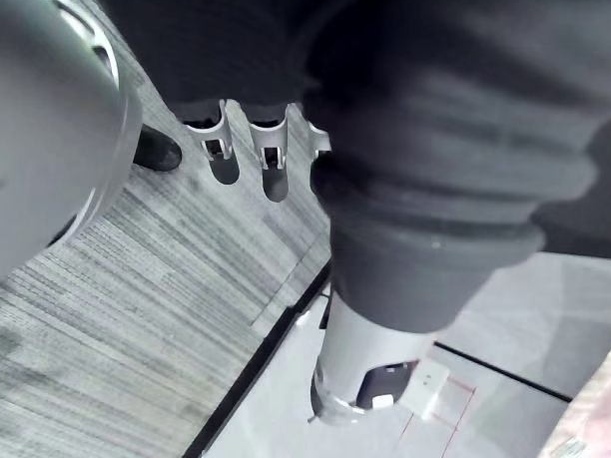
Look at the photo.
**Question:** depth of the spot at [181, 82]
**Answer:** It's about 9.4 centimeters away.

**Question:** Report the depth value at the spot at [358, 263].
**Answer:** Somewhere near 7.0 centimeters.

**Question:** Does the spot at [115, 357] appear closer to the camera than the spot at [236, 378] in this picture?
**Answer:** yes

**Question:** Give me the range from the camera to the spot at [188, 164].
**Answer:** Close to 60.2 centimeters.

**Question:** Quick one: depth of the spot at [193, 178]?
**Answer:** Approximately 61.1 centimeters.

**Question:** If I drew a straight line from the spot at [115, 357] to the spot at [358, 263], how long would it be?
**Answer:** Looks like 67.8 centimeters.

